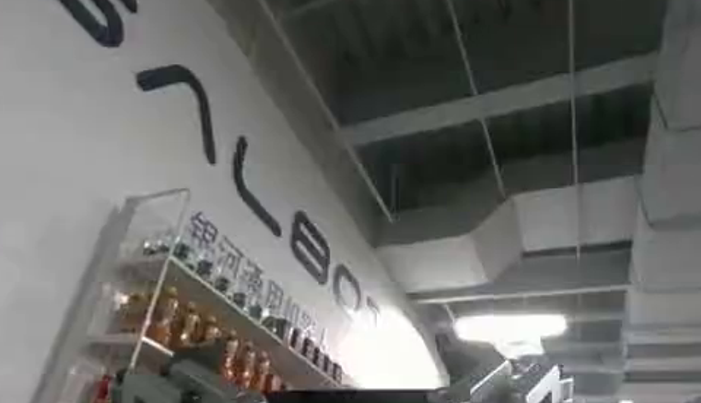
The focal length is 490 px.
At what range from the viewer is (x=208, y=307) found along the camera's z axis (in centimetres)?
203.7

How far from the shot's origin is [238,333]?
2254 millimetres

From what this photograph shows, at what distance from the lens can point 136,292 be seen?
5.607ft

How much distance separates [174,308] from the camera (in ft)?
5.615

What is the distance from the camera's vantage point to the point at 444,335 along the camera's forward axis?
18.594ft

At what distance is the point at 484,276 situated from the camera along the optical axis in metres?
4.238

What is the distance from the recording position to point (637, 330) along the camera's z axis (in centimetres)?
430.7
